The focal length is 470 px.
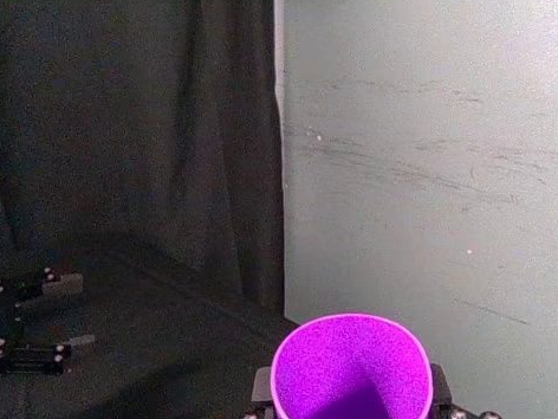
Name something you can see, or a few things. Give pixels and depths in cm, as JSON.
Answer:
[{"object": "cup", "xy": [351, 369], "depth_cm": 16.3}, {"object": "dark curtain", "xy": [93, 104], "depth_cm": 84.5}]

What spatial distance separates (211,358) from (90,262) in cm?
34.9

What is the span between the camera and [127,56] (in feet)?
2.764

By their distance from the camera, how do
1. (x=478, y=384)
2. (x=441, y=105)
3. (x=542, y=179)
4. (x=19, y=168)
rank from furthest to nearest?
(x=19, y=168) → (x=478, y=384) → (x=441, y=105) → (x=542, y=179)

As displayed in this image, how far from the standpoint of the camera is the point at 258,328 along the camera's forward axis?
0.591 m

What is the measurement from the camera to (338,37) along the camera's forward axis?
80.7cm

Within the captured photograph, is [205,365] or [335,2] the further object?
[335,2]

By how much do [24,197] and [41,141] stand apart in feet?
0.330

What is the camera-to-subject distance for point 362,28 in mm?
770

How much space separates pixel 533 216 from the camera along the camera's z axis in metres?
0.633

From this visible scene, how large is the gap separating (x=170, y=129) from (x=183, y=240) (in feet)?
0.737

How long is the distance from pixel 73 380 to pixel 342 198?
0.540m

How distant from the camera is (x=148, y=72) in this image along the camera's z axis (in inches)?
33.93

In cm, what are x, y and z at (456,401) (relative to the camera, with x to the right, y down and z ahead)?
(31.6, 34.3, 80.0)

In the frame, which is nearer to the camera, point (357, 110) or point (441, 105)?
point (441, 105)

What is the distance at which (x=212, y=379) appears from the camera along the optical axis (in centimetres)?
50.1

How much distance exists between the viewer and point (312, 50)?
856 mm

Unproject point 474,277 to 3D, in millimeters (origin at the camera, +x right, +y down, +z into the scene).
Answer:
(313, 109, 719)
